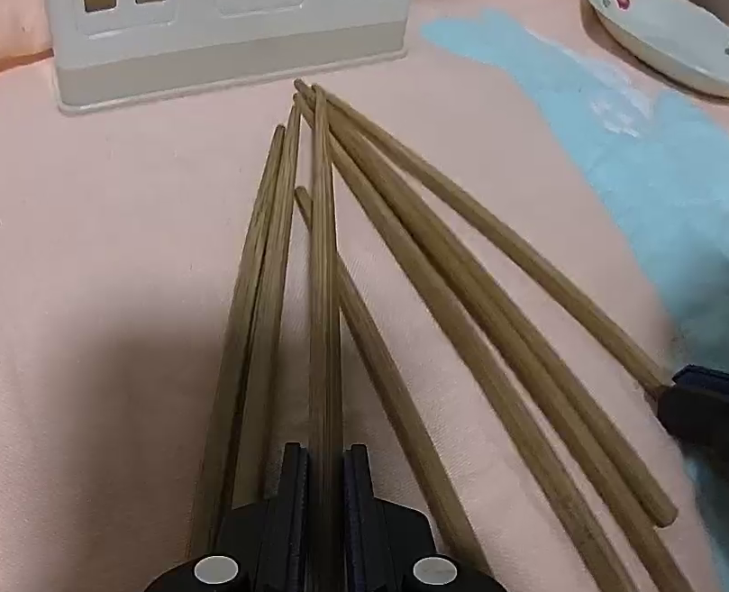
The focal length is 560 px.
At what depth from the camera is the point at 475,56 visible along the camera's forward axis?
316 millimetres

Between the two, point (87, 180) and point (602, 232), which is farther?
point (602, 232)

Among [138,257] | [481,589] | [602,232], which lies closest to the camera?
[481,589]

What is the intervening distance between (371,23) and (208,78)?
0.298 ft

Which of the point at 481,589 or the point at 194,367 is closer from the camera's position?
the point at 481,589

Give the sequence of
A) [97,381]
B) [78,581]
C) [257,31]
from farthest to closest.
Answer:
[257,31]
[97,381]
[78,581]

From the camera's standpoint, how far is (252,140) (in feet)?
0.72

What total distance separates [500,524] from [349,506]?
52 millimetres

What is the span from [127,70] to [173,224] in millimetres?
96

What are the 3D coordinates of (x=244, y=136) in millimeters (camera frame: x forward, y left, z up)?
(221, 49, 67)

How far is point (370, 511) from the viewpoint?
0.310ft

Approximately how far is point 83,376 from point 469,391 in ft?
0.35

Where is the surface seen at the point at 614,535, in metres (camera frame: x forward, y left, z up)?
(0.130, -0.069, -0.064)

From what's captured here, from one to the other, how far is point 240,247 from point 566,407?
113 mm

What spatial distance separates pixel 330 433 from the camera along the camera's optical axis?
0.14 metres

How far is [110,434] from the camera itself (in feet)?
0.42

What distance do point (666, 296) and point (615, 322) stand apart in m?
0.04

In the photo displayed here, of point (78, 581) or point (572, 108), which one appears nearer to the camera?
point (78, 581)

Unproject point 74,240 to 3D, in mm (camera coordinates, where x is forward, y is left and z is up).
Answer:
(169, 98, 20)

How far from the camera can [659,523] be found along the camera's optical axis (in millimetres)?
132

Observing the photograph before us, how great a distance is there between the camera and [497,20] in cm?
37.1

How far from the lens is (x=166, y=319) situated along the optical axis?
0.506 feet

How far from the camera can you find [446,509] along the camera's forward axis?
5.04 inches
